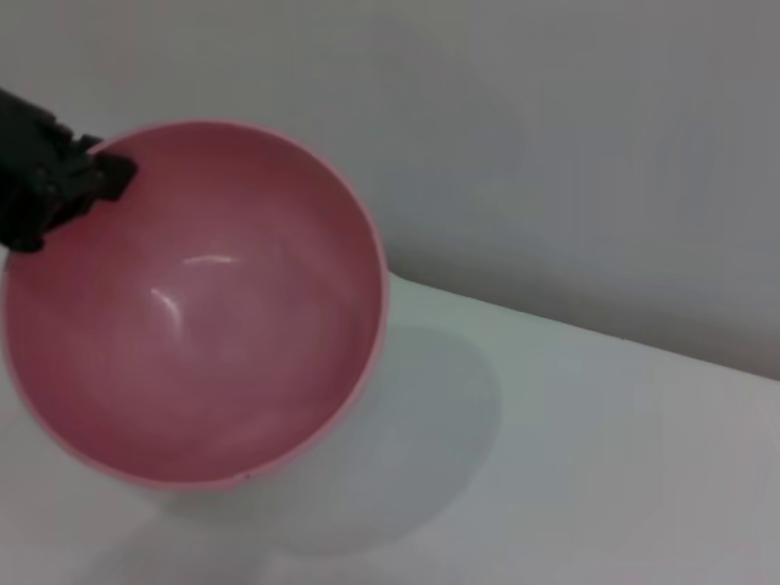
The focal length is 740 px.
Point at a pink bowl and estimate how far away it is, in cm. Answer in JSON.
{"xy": [196, 326], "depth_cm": 35.6}
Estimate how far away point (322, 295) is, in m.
0.353
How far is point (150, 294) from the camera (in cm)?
35.2
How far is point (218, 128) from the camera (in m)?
0.322
